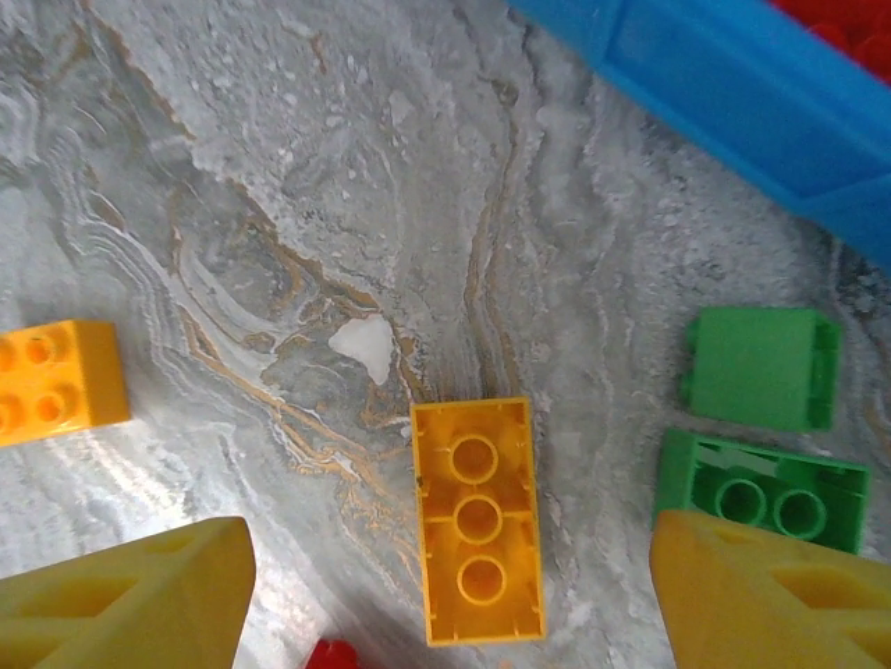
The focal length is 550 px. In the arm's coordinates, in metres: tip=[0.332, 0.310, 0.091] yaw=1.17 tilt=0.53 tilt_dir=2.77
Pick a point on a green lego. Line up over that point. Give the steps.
Green lego: at (766, 363)
Spot straight below the gripper: (455, 485)
Error right in the picture ≈ 0.083 m
Error up in the picture ≈ 0.031 m
Picture right, in the arm's axes = (cos(yaw), sin(yaw)) = (cos(1.17), sin(1.17)) = (0.390, 0.921)
Picture up, in the arm's axes = (-sin(yaw), cos(yaw)) = (-0.921, 0.390)
Move = error right × picture right + error up × picture up = 0.083 × (0.390, 0.921) + 0.031 × (-0.921, 0.390) = (0.004, 0.089) m
Goal = tip + move = (0.332, 0.310) + (0.004, 0.089) = (0.336, 0.399) m
Distance to move = √(0.004² + 0.089²) = 0.089 m
Lined up before moving (within 0.02 m)? 0.089 ≥ 0.02, so no
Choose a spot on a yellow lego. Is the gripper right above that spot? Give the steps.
Yellow lego: at (478, 512)
Spot straight below the gripper: (455, 485)
Error right in the picture ≈ 0.007 m
Error up in the picture ≈ -0.008 m
Picture right, in the arm's axes = (cos(yaw), sin(yaw)) = (cos(1.17), sin(1.17)) = (0.390, 0.921)
Picture up, in the arm's axes = (-sin(yaw), cos(yaw)) = (-0.921, 0.390)
Move = error right × picture right + error up × picture up = 0.007 × (0.390, 0.921) + (-0.008) × (-0.921, 0.390) = (0.010, 0.003) m
Goal = tip + move = (0.332, 0.310) + (0.010, 0.003) = (0.342, 0.313) m
Distance to move = √(0.010² + 0.003²) = 0.010 m
Lined up (within 0.02 m)? 0.010 < 0.02, so yes
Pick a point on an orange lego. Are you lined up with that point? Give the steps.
Orange lego: at (60, 368)
Spot straight below the gripper: (455, 485)
Error right in the picture ≈ -0.110 m
Error up in the picture ≈ 0.032 m
Picture right, in the arm's axes = (cos(yaw), sin(yaw)) = (cos(1.17), sin(1.17)) = (0.390, 0.921)
Picture up, in the arm's axes = (-sin(yaw), cos(yaw)) = (-0.921, 0.390)
Move = error right × picture right + error up × picture up = -0.110 × (0.390, 0.921) + 0.032 × (-0.921, 0.390) = (-0.072, -0.089) m
Goal = tip + move = (0.332, 0.310) + (-0.072, -0.089) = (0.260, 0.221) m
Distance to move = √((-0.072)² + (-0.089)²) = 0.114 m
Lined up (within 0.02 m)? 0.114 ≥ 0.02, so no
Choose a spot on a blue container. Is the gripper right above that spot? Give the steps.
Blue container: at (766, 96)
Spot straight below the gripper: (455, 485)
Error right in the picture ≈ 0.072 m
Error up in the picture ≈ 0.089 m
Picture right, in the arm's axes = (cos(yaw), sin(yaw)) = (cos(1.17), sin(1.17)) = (0.390, 0.921)
Picture up, in the arm's axes = (-sin(yaw), cos(yaw)) = (-0.921, 0.390)
Move = error right × picture right + error up × picture up = 0.072 × (0.390, 0.921) + 0.089 × (-0.921, 0.390) = (-0.054, 0.101) m
Goal = tip + move = (0.332, 0.310) + (-0.054, 0.101) = (0.278, 0.411) m
Distance to move = √((-0.054)² + 0.101²) = 0.115 m
Lined up (within 0.02 m)? 0.115 ≥ 0.02, so no
